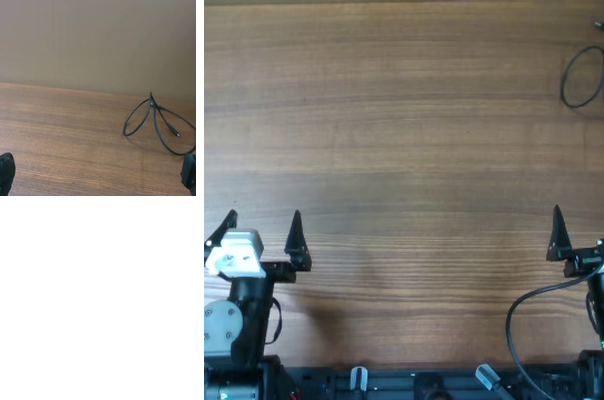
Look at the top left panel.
3D dist the plain beige wall at (92,38) to the point at (19,177) (mm): 448
the point at (93,111) depth estimate (mm): 508
nearest to cam (the point at (176,165)|the point at (13,34)): point at (176,165)
